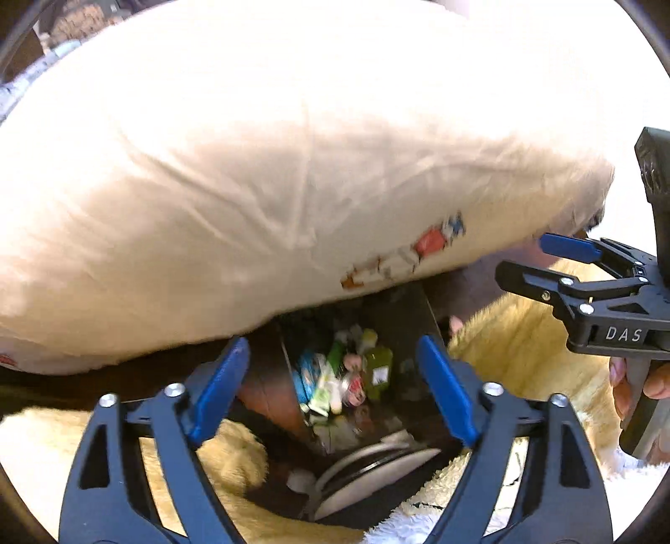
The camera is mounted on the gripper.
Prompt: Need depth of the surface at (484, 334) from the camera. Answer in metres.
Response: 0.336 m.

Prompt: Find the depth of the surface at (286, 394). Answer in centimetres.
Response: 44.1 cm.

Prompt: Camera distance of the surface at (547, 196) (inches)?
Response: 8.3 in.

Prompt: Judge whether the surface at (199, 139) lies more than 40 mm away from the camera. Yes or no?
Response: Yes.

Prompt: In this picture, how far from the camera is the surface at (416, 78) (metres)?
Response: 0.108 m.

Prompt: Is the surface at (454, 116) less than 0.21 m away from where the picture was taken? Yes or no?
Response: Yes.

